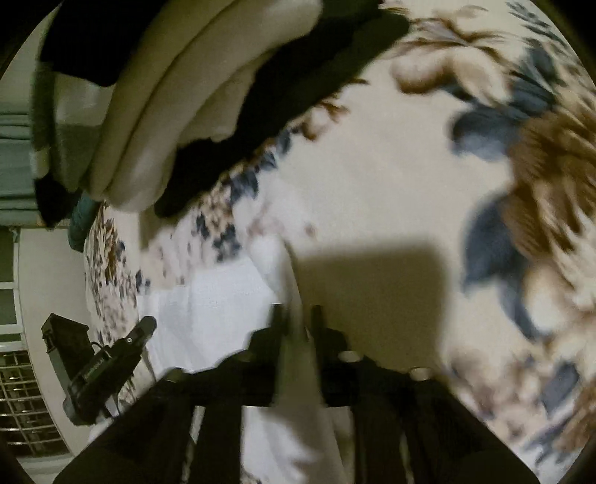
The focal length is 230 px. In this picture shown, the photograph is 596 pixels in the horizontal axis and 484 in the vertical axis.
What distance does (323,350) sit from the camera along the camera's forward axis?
0.277 ft

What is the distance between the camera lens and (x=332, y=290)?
0.160 metres

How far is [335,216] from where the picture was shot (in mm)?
158

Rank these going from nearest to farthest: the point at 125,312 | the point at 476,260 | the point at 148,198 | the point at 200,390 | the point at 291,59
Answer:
1. the point at 200,390
2. the point at 476,260
3. the point at 291,59
4. the point at 148,198
5. the point at 125,312

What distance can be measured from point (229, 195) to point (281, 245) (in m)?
0.081

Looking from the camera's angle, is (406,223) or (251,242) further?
(251,242)

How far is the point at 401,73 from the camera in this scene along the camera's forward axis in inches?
4.74

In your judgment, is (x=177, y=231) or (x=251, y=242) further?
(x=177, y=231)

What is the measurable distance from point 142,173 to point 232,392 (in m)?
0.212

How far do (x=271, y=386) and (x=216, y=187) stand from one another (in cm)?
20.9

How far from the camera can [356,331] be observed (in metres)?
0.150

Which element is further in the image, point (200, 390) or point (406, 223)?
point (406, 223)

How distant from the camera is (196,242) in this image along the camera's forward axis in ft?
0.790

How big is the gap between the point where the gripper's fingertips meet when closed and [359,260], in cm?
5.6

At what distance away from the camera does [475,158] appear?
104 mm

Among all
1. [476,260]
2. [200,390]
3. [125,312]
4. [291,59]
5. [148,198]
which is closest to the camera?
[200,390]

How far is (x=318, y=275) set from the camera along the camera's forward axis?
16.5 cm

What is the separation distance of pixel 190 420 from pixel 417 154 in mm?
173

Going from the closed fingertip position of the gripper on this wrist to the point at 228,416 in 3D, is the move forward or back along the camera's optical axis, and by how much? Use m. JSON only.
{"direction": "back", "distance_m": 0.080}

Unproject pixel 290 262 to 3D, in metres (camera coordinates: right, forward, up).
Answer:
(-0.004, 0.176, -0.006)

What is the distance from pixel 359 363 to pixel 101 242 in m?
0.783

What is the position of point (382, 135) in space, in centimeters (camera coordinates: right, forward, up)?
(6.0, 13.8, 8.2)

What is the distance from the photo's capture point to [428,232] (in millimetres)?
124

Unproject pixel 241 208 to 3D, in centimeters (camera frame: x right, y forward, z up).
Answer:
(-5.0, 20.4, 4.2)

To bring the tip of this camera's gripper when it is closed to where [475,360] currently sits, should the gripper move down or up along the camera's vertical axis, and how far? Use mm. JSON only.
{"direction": "down", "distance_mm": 31}

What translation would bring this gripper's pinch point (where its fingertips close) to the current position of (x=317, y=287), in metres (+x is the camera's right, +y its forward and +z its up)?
(0.014, 0.037, 0.013)

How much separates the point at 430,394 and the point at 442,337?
0.267 ft
